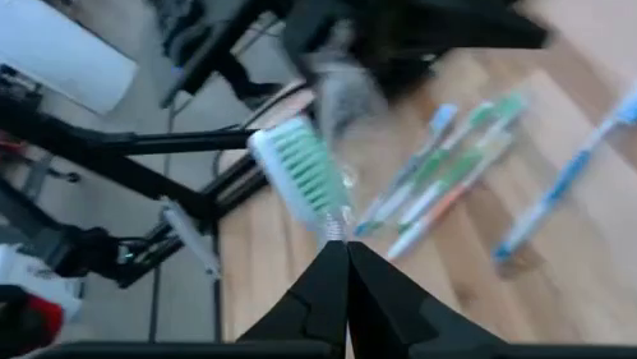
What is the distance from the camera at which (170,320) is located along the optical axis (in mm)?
2037

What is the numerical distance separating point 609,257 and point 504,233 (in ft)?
0.265

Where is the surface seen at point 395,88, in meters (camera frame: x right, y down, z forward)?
(0.101, -0.120, 0.554)

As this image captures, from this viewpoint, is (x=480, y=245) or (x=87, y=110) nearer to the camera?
(x=480, y=245)

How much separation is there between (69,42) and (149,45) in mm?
3293

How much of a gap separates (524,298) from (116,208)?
3.252m

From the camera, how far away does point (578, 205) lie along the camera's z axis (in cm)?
35.1

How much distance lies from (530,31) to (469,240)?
260 millimetres

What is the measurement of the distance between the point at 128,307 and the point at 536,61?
98.01 inches

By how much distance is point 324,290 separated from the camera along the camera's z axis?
0.075m

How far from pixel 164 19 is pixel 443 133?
91.6 centimetres

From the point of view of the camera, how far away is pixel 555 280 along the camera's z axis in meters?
0.337

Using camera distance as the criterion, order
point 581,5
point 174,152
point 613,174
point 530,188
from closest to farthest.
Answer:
point 613,174, point 530,188, point 581,5, point 174,152

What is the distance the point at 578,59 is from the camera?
1.339 ft

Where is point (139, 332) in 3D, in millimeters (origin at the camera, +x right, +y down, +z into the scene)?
(-955, 819, 2160)

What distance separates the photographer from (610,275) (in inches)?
12.43

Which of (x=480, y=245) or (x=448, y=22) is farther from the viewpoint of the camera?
(x=480, y=245)

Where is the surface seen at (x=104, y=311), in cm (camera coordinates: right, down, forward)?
(-134.6, 82.5, 252.9)

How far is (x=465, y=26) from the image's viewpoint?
0.187 metres

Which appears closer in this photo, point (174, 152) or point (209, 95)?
point (174, 152)

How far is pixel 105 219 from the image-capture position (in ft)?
10.396

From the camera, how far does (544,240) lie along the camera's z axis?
14.02 inches

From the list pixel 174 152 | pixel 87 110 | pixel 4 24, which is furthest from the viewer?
pixel 87 110
